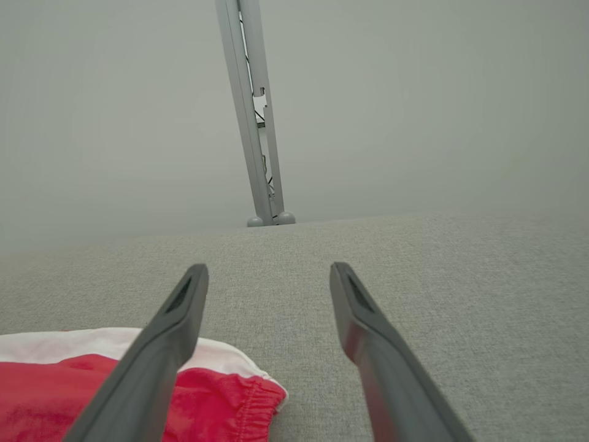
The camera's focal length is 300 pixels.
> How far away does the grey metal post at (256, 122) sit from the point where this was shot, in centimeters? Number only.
62.4
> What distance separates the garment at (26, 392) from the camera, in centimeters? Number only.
13.0
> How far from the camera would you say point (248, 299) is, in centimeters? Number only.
25.7
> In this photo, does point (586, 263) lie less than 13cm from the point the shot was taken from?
no
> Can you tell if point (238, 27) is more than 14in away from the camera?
yes
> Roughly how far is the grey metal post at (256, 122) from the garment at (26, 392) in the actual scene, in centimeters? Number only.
57.3
